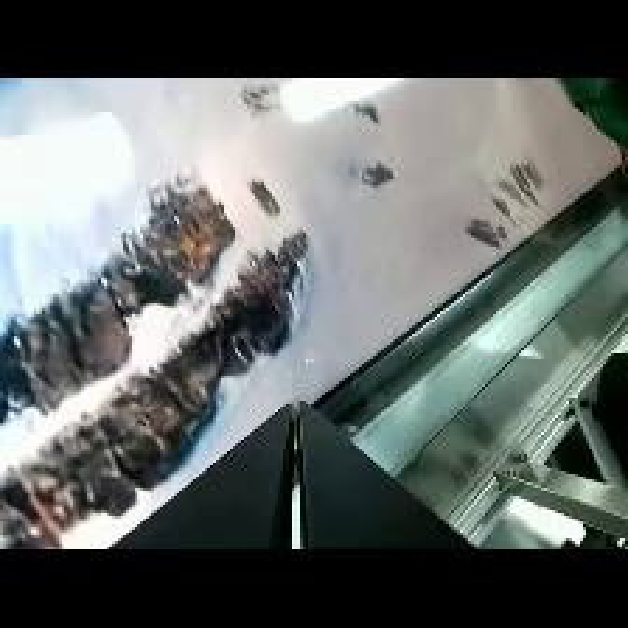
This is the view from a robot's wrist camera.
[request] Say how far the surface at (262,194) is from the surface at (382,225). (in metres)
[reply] 0.115 m
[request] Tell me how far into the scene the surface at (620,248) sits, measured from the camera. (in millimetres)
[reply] 711 mm
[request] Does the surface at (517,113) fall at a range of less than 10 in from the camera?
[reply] No
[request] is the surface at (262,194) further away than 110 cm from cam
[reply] No
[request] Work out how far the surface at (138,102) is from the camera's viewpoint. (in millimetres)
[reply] 416 mm
